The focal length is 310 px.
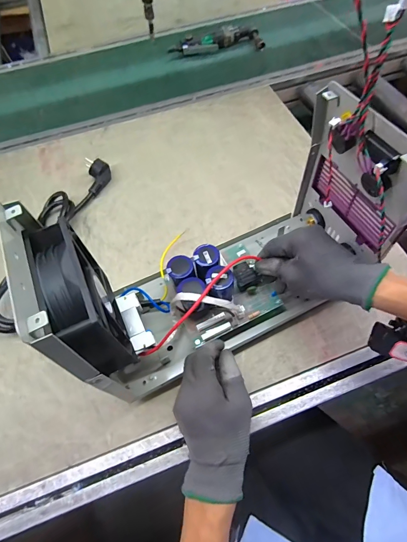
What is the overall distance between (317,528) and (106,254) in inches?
18.78

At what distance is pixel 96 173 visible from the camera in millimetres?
579

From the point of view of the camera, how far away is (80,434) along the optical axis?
0.398 metres

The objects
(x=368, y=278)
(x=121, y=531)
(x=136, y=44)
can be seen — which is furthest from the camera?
(x=121, y=531)

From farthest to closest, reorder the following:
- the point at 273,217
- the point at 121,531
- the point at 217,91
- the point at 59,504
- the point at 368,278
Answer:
1. the point at 121,531
2. the point at 217,91
3. the point at 273,217
4. the point at 59,504
5. the point at 368,278

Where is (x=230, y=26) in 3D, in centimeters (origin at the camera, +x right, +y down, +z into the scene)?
(7.1, -62.5, 78.9)

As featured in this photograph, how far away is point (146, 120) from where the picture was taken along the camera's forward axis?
0.689 metres

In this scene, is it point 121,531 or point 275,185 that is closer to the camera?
point 275,185

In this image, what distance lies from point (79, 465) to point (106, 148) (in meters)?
0.553

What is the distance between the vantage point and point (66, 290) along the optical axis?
0.841 feet

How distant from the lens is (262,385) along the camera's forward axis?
408 mm

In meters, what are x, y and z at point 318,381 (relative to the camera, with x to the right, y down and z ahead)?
(0.149, 0.143, 0.402)

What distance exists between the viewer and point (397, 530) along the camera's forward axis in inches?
15.13

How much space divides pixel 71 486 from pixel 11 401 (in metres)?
0.138

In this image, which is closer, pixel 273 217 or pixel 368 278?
pixel 368 278

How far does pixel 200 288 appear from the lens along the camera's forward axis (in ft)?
1.232

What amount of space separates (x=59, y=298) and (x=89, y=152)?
1.607 feet

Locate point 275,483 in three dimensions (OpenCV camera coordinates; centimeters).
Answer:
(10.3, 30.1, 44.7)

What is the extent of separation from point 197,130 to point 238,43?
0.360 metres

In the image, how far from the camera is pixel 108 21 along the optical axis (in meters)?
0.961

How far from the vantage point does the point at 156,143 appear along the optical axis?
64.9 centimetres

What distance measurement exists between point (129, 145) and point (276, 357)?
1.660 feet

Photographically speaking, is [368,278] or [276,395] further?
[276,395]
